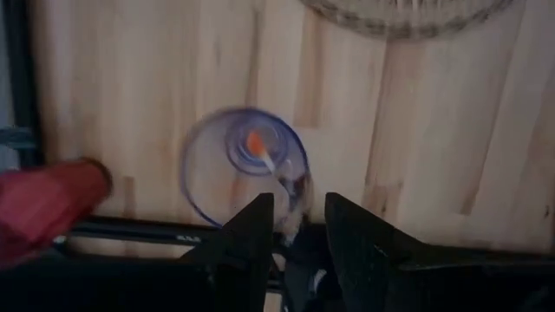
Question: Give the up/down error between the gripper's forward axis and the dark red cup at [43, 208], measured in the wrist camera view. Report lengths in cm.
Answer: down by 6.8 cm

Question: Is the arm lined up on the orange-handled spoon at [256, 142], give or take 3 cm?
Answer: no

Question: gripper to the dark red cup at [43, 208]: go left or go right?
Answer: left

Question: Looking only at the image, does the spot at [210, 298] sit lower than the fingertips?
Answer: yes

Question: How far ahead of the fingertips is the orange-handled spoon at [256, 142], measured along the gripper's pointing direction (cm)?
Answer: 21.7 cm

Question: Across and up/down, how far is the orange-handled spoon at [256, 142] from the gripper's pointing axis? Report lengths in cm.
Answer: left by 3.8 cm, down by 3.9 cm

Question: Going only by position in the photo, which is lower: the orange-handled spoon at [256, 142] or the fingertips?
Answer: the fingertips

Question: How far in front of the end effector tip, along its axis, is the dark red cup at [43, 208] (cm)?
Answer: 11.5 cm

